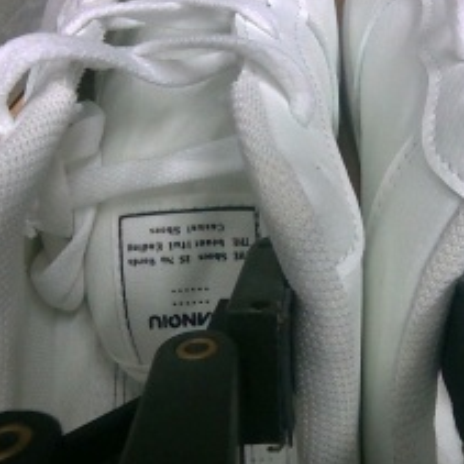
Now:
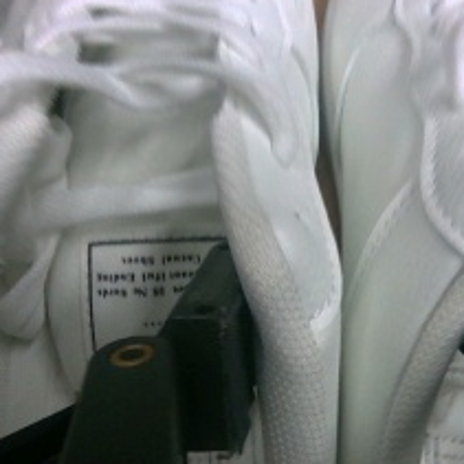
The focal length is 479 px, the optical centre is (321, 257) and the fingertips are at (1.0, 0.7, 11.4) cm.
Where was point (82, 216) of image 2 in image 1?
[115, 190]
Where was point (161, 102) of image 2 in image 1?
[184, 77]
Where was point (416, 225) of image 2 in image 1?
[418, 173]
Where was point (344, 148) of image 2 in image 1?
[362, 115]
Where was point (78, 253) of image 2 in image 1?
[110, 226]
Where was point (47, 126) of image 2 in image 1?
[75, 101]
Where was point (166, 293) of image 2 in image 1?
[191, 260]
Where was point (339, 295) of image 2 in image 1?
[361, 243]
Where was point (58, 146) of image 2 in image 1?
[91, 126]
